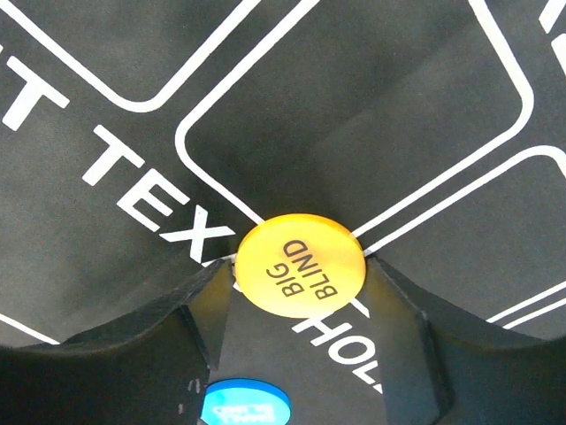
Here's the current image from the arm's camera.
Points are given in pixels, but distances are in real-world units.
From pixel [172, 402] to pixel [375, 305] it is 6.8 cm.
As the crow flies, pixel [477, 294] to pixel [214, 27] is 14.0 cm.
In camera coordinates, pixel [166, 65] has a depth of 10.9 cm.
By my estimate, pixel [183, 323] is 9.6 cm from the camera.
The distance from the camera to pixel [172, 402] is 8.7 cm.
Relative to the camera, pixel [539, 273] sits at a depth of 14.8 cm.
